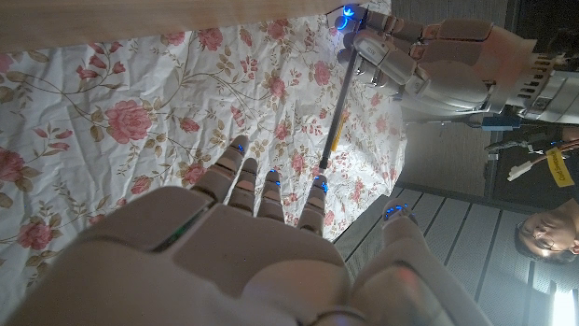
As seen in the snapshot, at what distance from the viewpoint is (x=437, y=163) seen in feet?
6.00

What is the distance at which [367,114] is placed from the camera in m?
0.97

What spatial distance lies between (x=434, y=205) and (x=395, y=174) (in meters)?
0.94

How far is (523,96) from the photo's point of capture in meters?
0.15

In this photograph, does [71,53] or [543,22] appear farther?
[543,22]

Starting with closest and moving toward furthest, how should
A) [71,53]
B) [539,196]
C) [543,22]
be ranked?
[71,53] → [543,22] → [539,196]

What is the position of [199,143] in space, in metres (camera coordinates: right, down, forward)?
(-0.232, -0.045, 0.545)

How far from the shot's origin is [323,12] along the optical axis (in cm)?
73.2

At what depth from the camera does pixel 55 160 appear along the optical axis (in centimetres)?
39.8

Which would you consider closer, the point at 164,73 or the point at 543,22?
the point at 164,73

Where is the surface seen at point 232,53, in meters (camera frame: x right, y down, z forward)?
(-0.150, -0.267, 0.569)

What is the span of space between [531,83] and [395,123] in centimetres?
103.3

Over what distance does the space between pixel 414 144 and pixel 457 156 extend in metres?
0.34

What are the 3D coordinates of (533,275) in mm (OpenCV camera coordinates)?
(1347, 571, 1100)

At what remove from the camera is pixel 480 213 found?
1.54m

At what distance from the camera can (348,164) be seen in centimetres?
88.1

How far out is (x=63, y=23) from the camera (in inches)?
12.34

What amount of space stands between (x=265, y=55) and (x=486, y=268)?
5.306 feet

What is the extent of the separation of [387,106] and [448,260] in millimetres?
1034

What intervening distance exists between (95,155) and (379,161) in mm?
1029

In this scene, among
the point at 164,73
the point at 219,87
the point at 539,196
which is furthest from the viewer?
the point at 539,196

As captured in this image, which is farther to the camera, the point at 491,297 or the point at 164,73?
the point at 491,297

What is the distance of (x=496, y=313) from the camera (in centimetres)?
99.8
